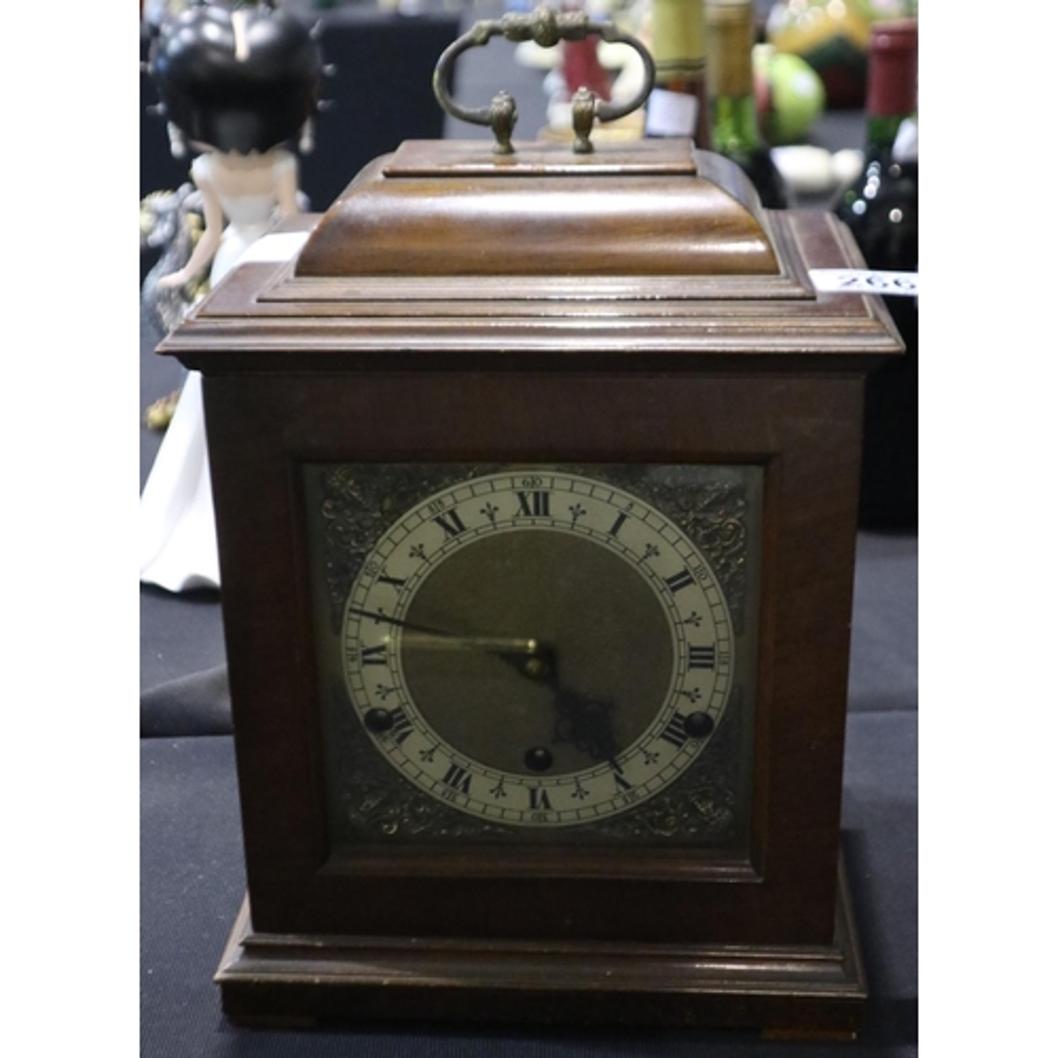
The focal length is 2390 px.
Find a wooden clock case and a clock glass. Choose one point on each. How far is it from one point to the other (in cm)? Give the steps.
Wooden clock case: at (546, 384), depth ≈ 77.3 cm
Clock glass: at (534, 650), depth ≈ 81.7 cm
Difference across the image ≈ 8.9 cm
Depth difference = 81.7 − 77.3 = 4.4 cm
Total distance = √(difference across the image² + depth difference²) = √(8.9² + 4.4²) = 9.9 cm
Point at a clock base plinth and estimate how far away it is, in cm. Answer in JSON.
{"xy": [546, 978], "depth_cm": 84.4}
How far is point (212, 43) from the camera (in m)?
1.020
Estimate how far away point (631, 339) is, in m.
0.758
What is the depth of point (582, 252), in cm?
78.2
